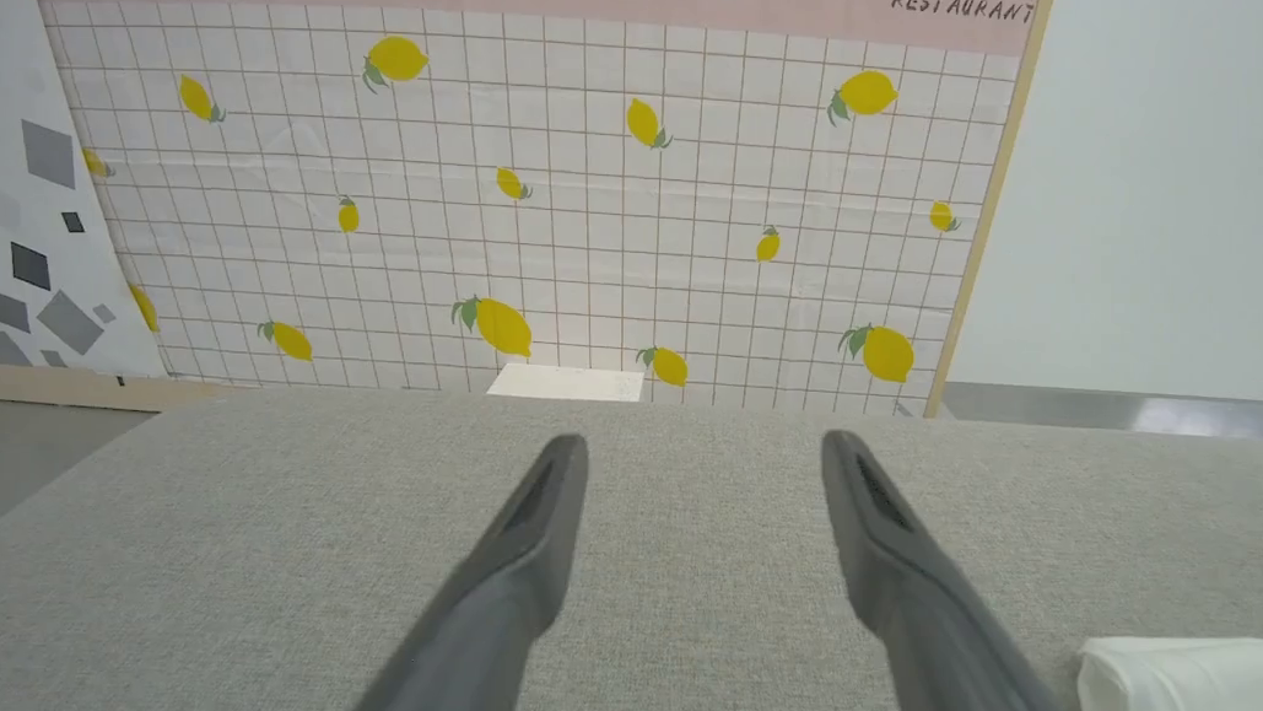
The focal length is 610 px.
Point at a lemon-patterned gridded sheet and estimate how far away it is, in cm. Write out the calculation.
Location: (428, 195)
Endpoints: (98, 185), (978, 226)
Size in pixels = √((978 - 98)² + (226 - 185)²) = 881 px
Actual size ≈ 125.8 cm
Distance = focal length · actual size / size in pixels = 610 · 125.8 / 881 = 87.1 cm
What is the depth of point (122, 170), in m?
0.828
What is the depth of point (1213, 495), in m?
0.362
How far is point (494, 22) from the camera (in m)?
0.735
